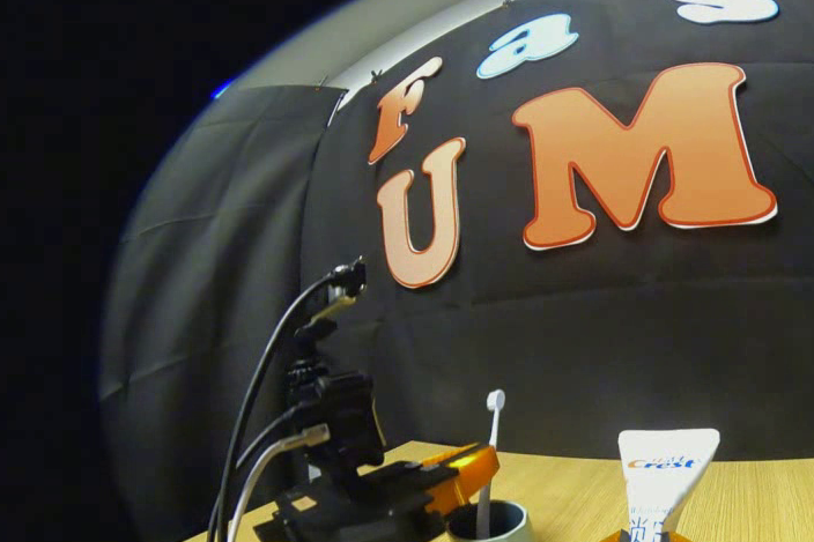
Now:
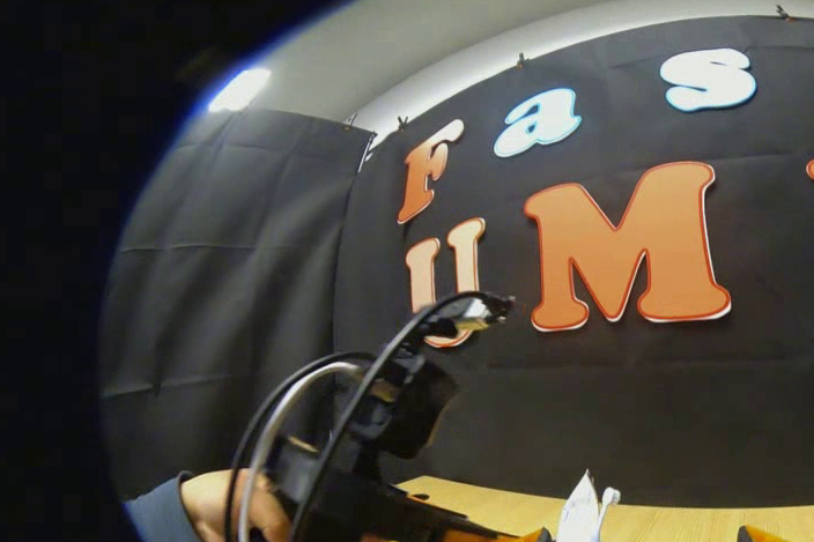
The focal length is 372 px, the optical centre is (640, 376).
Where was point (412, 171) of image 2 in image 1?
[384, 112]
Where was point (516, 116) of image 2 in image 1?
[502, 43]
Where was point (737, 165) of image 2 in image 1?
[768, 69]
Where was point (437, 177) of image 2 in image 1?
[412, 111]
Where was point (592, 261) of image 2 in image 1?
[599, 164]
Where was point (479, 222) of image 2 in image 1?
[458, 141]
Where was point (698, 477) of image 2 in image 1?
[736, 424]
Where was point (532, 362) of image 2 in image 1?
[525, 290]
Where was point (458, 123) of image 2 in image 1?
[436, 59]
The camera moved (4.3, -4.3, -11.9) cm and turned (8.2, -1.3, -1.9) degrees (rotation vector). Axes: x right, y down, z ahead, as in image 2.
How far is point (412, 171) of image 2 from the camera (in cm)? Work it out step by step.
In image 1: (384, 112)
Lens distortion: too large to triangulate
Depth by eye ≈ 74.1 cm
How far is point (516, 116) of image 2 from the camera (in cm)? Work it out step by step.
In image 1: (502, 43)
Lens distortion: too large to triangulate
Depth by eye ≈ 62.3 cm
